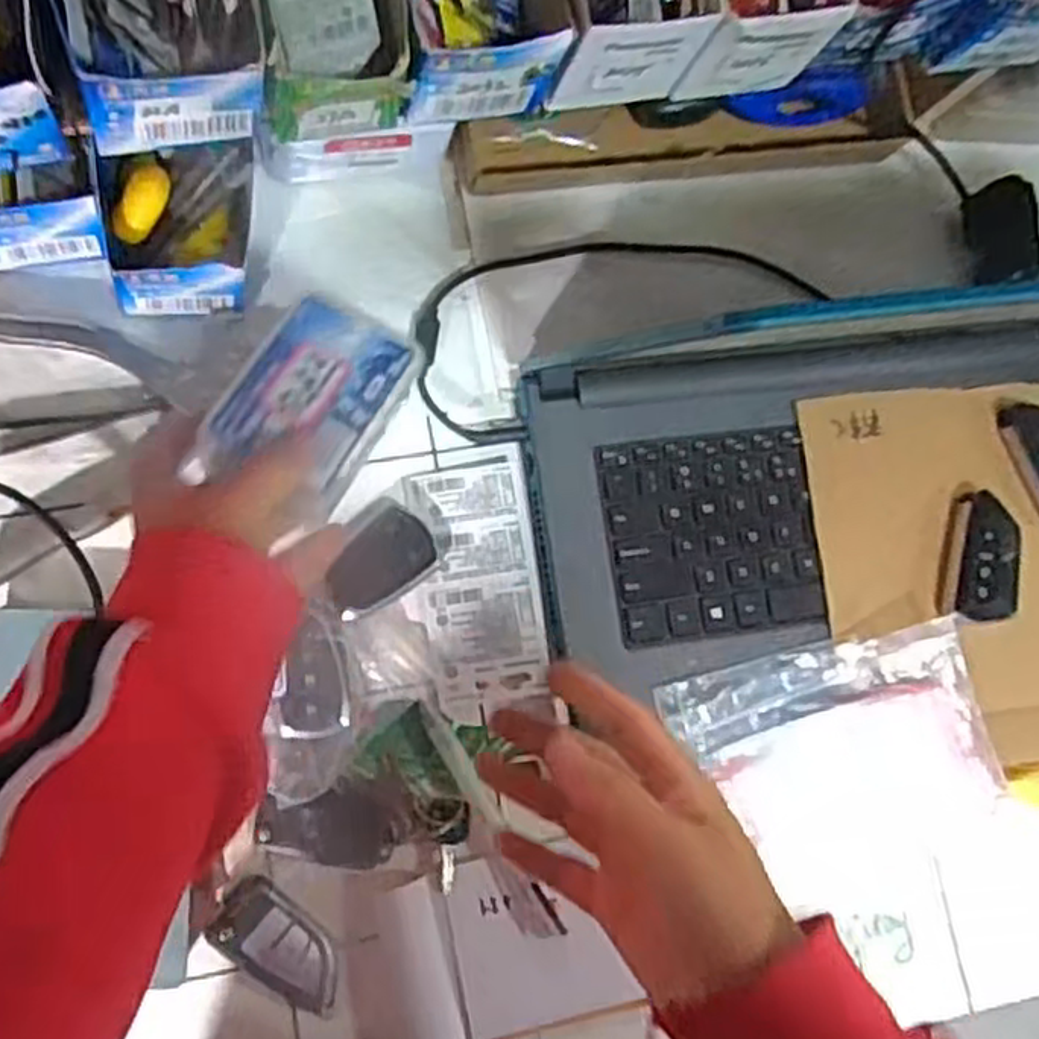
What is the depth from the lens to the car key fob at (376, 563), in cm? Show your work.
Edge pixels: (410, 511), (341, 614)
Physical size across the line of sight: about 6.4 cm
Size in pixels = sqrt((410 - 341)^2 + (614 - 511)^2) = 124 px
Focal length: about 990 px
Distance from the camera = focal length * physical size / size in pixels = 990 * 6.4 / 124 = 51.1 cm
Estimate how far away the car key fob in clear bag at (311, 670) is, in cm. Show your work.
Edge pixels: (312, 603), (311, 738)
Physical size across the line of sight: about 6.7 cm
Size in pixels = sqrt((312 - 311)^2 + (738 - 603)^2) = 135 px
Distance from the camera = focal length * physical size / size in pixels = 990 * 6.7 / 135 = 49.1 cm
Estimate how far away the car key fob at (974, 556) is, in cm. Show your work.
Edge pixels: (985, 489), (975, 622)
Physical size across the line of sight: about 7.2 cm
Size in pixels = sqrt((985 - 975)^2 + (622 - 489)^2) = 133 px
Distance from the camera = focal length * physical size / size in pixels = 990 * 7.2 / 133 = 53.6 cm
